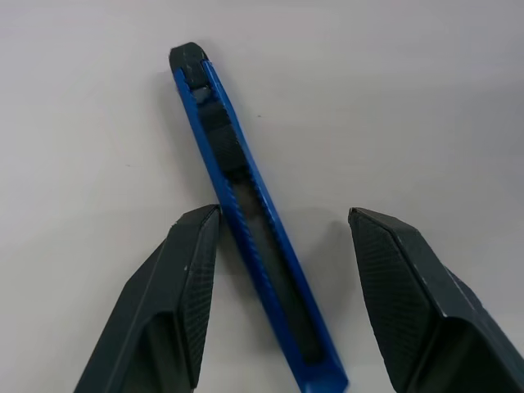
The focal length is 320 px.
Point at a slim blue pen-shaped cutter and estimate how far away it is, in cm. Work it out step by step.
Location: (248, 208)
Edges: (231, 231), (276, 212)
Size in pixels = √((276 − 231)² + (231 − 212)²) = 49 px
True size ≈ 1.5 cm
Distance from the camera = focal length × true size / size in pixels = 320 × 1.5 / 49 = 9.8 cm
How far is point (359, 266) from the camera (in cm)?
9.5
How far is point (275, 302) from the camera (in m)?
0.09
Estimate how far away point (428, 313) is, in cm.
6.0
